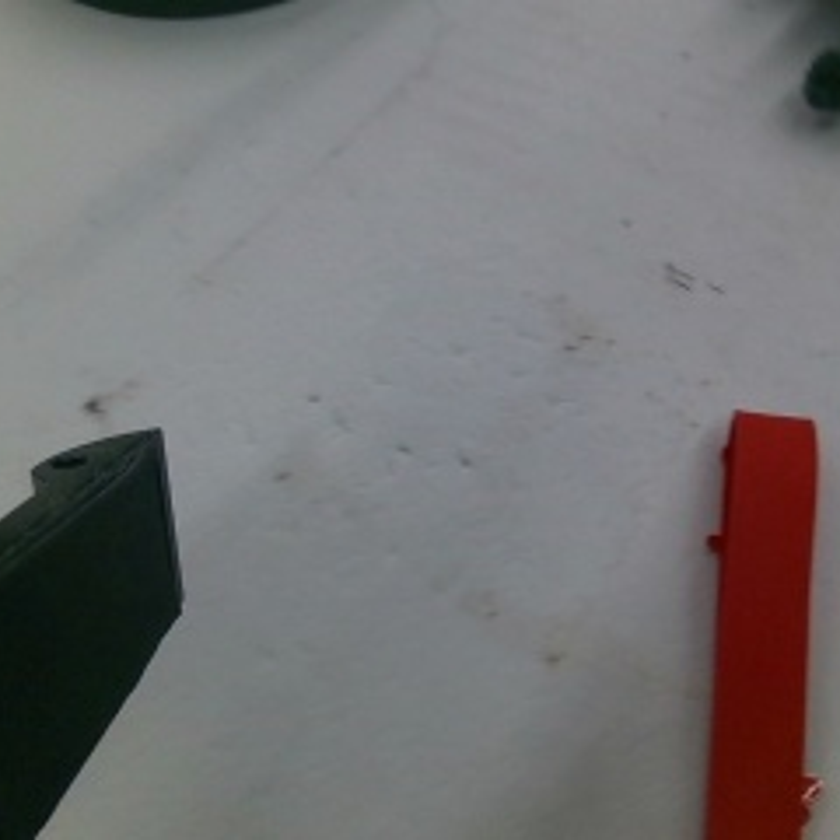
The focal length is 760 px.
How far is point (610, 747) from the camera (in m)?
0.143
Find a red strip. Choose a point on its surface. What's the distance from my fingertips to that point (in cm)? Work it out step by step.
Where the fingertips would meet: at (531, 463), depth ≈ 11.2 cm
Red strip: at (764, 796), depth ≈ 13.5 cm
Forward = object depth - fingertip depth = 13.5 - 11.2 = 2.3 cm
Right of the fingertips ≈ 4.4 cm
Down from the fingertips ≈ 6.1 cm
Straight-line distance = √(forward² + right² + down²) = √(2.3² + 4.4² + 6.1²) = 7.9 cm
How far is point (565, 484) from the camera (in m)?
0.169
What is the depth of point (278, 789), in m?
0.140
